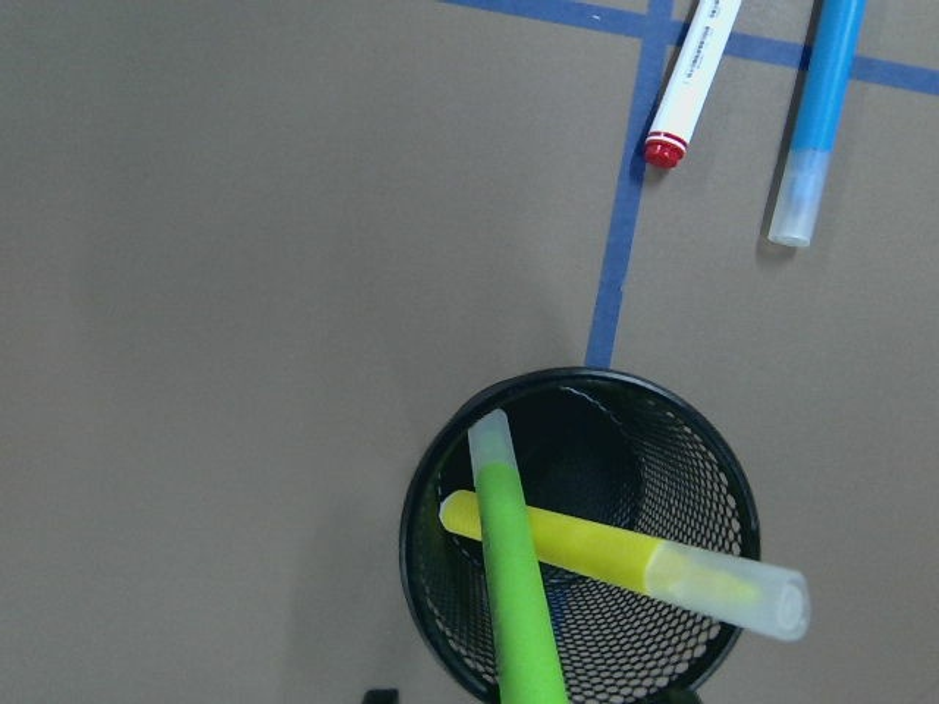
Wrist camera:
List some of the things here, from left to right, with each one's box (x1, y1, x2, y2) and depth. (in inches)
- black mesh cup: [401, 368, 759, 704]; 10.2 in
- yellow marker: [440, 491, 810, 641]; 6.0 in
- green marker: [468, 411, 568, 704]; 5.5 in
- white red marker: [644, 0, 741, 169]; 10.1 in
- blue marker: [769, 0, 866, 248]; 10.2 in

